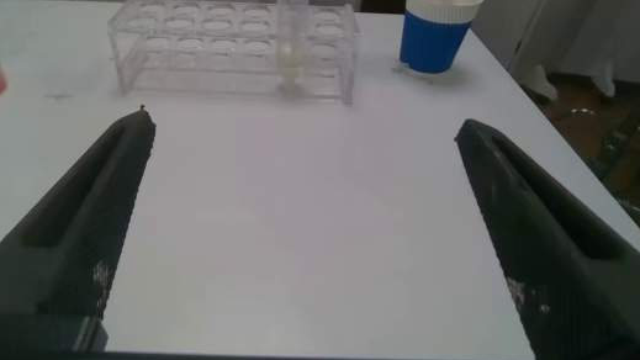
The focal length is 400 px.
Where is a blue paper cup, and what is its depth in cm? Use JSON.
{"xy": [443, 0], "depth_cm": 40.4}
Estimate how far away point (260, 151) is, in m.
0.353
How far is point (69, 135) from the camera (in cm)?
36.2
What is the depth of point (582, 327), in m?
0.069
